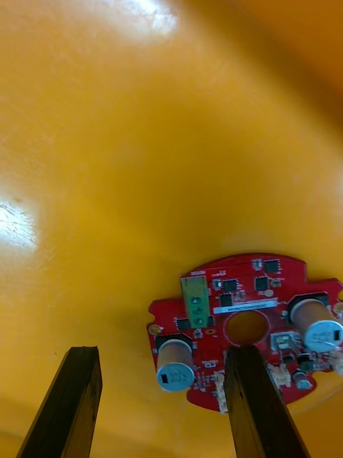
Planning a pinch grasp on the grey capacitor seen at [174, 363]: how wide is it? About 1.5 cm.
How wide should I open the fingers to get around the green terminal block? About 1.0 cm.
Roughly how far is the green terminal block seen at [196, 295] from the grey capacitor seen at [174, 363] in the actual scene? About 2.9 cm.
